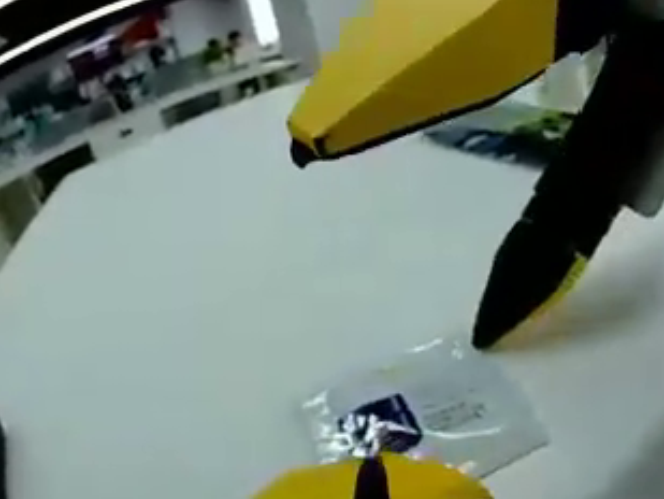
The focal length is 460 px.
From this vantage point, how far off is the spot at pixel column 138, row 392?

Its depth is about 6.9 inches.

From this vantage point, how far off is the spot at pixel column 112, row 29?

Its depth is about 164.0 inches.

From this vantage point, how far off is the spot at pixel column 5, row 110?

Its depth is about 155.3 inches.

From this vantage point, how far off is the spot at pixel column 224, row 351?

Its depth is about 7.3 inches.

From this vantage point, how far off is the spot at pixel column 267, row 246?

Its depth is about 10.5 inches.

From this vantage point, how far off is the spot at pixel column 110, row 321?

Its depth is about 9.3 inches.

